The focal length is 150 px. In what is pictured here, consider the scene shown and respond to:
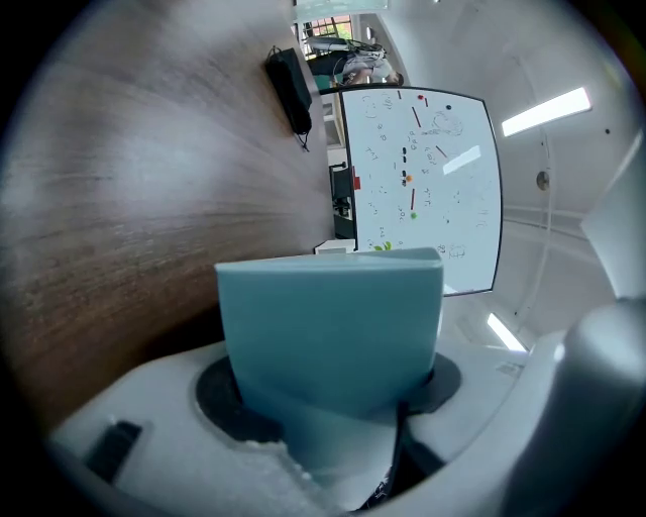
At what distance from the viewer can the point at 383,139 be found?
629 millimetres

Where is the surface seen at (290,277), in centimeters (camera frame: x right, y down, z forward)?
(-1.3, 0.8, 5.5)

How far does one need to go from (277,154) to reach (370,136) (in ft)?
2.349

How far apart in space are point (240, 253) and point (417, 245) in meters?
0.829

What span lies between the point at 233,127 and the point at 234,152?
2.6cm

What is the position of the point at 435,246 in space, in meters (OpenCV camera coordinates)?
(0.588, -0.049, 0.713)

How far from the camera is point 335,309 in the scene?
0.181ft

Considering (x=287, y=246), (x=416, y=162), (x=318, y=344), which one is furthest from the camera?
(x=416, y=162)

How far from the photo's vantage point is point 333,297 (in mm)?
55

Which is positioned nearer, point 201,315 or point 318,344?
point 318,344

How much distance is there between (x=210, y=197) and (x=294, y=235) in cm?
14.7

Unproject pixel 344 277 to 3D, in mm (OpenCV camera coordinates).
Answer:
(7, 8, 55)

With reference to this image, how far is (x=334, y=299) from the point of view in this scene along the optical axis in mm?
55

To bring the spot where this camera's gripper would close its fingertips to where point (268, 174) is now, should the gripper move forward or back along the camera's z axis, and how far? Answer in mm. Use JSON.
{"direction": "forward", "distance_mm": 51}

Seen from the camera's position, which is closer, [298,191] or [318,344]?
[318,344]

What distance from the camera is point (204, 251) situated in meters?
0.084

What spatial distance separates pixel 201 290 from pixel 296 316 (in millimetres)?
71

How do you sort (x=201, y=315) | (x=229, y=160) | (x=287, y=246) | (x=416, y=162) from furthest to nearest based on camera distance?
(x=416, y=162)
(x=287, y=246)
(x=229, y=160)
(x=201, y=315)

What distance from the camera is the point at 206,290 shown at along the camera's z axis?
0.083 m

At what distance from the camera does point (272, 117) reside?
0.157m

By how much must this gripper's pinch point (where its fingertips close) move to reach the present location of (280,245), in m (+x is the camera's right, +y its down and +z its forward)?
(-0.066, -0.066, 0.078)

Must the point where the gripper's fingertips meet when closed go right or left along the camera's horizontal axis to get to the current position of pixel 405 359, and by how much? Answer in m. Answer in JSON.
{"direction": "right", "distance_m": 0.027}

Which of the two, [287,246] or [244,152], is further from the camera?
[287,246]

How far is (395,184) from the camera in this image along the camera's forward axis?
26.73 inches

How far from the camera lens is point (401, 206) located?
70.1cm

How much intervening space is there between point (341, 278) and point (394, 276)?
0.020m

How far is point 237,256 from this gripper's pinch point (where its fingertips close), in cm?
9.6
